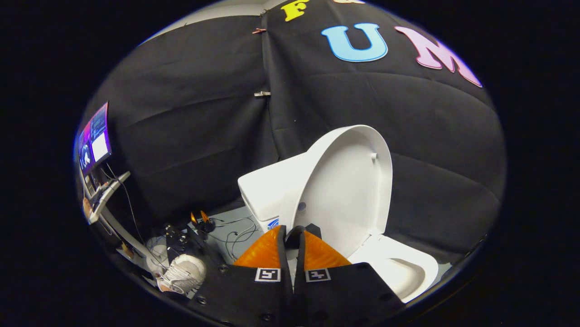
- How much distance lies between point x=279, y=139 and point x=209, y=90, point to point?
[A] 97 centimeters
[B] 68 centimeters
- [B]
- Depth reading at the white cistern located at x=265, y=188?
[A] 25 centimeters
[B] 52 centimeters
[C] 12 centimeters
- [A]
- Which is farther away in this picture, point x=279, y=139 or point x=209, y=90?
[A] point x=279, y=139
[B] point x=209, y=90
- [A]
